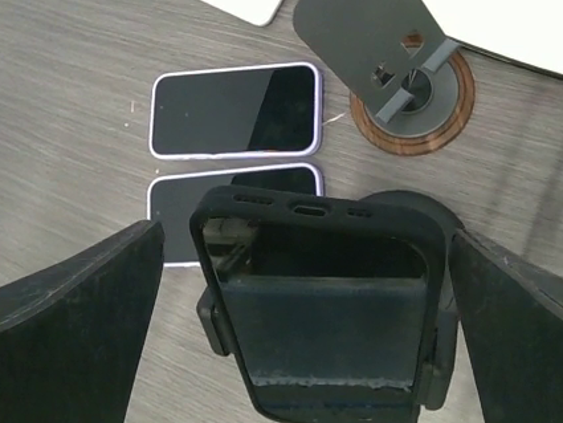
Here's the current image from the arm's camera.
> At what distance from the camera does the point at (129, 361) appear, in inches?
5.1 in or so.
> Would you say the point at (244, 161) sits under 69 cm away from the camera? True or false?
True.
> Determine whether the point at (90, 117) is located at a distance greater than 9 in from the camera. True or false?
True.
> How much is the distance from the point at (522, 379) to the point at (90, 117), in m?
Just about 0.460 m.
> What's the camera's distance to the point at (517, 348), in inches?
Roughly 3.9 in.
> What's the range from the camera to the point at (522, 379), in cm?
The camera is 9.8 cm from the point at (522, 379).
